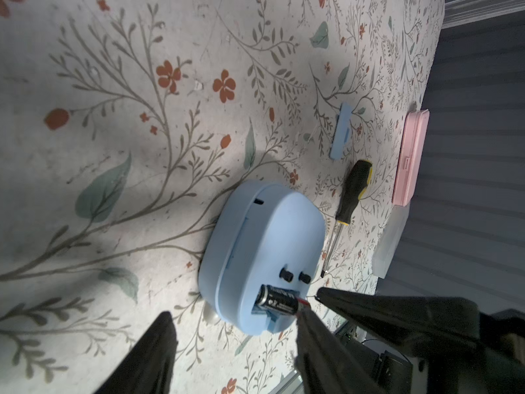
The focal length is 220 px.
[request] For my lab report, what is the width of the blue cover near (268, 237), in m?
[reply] 0.066 m
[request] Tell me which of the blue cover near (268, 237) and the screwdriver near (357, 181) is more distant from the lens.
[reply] The screwdriver
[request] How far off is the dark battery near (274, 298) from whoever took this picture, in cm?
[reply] 13.4 cm
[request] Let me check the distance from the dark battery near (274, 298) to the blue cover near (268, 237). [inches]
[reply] 1.6 in
